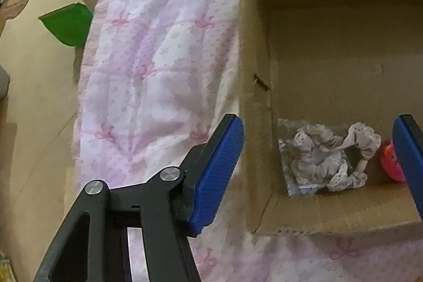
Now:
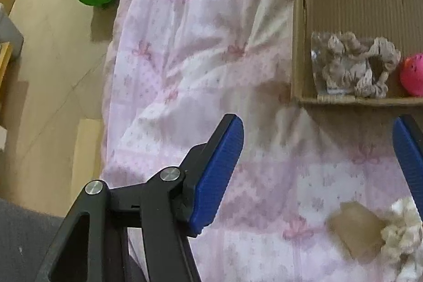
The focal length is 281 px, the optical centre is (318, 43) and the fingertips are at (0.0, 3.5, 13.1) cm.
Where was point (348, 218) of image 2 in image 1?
out of view
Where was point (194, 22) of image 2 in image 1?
[153, 103]
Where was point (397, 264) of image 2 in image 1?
out of view
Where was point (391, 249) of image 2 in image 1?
out of view
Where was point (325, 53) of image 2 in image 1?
[292, 148]
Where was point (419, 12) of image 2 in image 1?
[401, 81]
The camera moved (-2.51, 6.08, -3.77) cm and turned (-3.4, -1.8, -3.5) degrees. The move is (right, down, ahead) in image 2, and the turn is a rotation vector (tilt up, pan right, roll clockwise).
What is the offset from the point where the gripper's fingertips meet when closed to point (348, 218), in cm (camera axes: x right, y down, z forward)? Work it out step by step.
Match in image 1: out of view, so can't triangulate
Depth ≈ 20.1 cm
Right of the camera ≈ 2.6 cm
Down from the camera ≈ 14.5 cm
Offset = (right, down, depth) - fingertips = (2.6, 14.5, 20.1) - (0.0, 3.5, 13.1) = (2.6, 11.0, 7.0) cm
Would the fingertips close on that exact spot? no
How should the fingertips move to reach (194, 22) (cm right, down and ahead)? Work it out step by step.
Match in image 1: (153, 103)
Lens distortion: too large to triangulate
Depth ≈ 29.6 cm
Right of the camera ≈ -14.0 cm
Down from the camera ≈ -2.5 cm
Offset = (right, down, depth) - fingertips = (-14.0, -2.5, 29.6) - (0.0, 3.5, 13.1) = (-14.0, -6.0, 16.5) cm
Would the fingertips close on that exact spot? no
